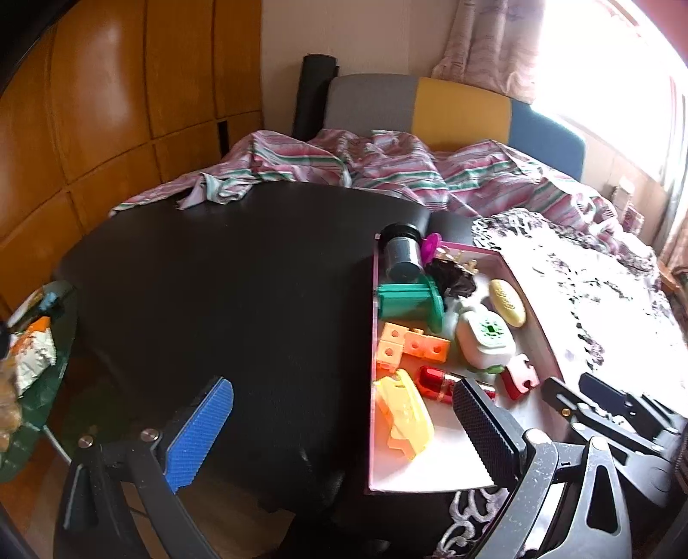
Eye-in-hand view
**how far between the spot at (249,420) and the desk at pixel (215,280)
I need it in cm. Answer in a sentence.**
The desk at pixel (215,280) lies at a distance from the spot at (249,420) of about 20.3 centimeters.

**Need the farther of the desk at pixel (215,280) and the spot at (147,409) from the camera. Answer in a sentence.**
Of the pair the desk at pixel (215,280) and the spot at (147,409), the one farther out is the desk at pixel (215,280).

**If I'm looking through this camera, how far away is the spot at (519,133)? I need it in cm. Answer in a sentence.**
The camera is separated from the spot at (519,133) by 68.3 centimeters.

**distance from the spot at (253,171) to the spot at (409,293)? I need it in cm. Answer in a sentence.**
The Euclidean distance from the spot at (253,171) to the spot at (409,293) measures 57.0 centimeters.

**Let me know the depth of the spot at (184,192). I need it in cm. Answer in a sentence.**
Looking through the camera, the spot at (184,192) is about 59.9 centimeters away.

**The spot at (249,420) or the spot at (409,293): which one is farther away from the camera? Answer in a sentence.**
Of the two, the spot at (249,420) and the spot at (409,293), the farther is the spot at (409,293).

